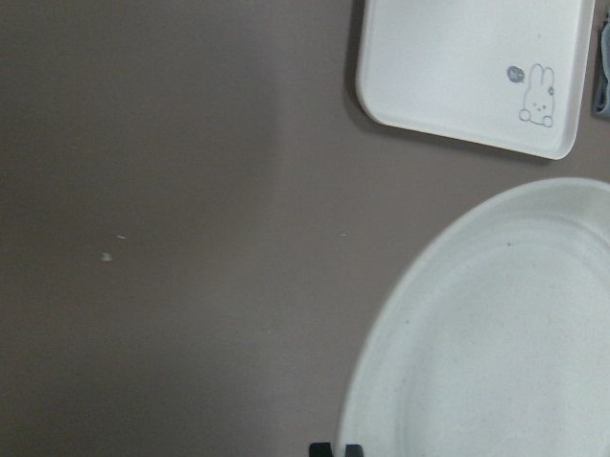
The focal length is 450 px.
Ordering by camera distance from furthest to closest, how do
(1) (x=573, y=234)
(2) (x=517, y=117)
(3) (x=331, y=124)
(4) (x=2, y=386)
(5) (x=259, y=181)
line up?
(2) (x=517, y=117), (3) (x=331, y=124), (5) (x=259, y=181), (4) (x=2, y=386), (1) (x=573, y=234)

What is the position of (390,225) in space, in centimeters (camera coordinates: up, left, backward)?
(0.3, -7.7, -40.2)

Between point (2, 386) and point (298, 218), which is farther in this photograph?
point (298, 218)

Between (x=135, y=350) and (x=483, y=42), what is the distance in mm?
408

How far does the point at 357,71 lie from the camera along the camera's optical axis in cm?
36.6

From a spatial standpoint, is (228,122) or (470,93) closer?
(228,122)

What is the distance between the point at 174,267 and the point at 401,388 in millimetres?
191

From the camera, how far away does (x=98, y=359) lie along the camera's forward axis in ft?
0.962

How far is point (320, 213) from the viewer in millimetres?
365

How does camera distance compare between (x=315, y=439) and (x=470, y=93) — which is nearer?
(x=315, y=439)

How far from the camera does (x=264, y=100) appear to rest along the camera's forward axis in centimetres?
33.1

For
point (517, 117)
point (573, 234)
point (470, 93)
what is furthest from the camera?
point (517, 117)

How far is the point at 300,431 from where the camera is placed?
14.88 inches

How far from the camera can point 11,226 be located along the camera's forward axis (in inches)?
10.31

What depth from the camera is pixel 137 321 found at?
30.3 cm

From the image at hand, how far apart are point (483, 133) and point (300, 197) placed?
211 mm

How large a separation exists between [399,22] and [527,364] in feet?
0.965

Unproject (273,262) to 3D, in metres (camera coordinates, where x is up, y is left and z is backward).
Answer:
(-0.026, 0.024, -0.349)

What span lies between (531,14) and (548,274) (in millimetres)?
376

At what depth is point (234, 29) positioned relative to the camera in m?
0.314

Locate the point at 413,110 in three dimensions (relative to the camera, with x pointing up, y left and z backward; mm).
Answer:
(104, -95, -392)

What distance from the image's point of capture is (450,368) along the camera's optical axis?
7.28 inches

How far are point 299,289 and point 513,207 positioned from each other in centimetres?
20.9
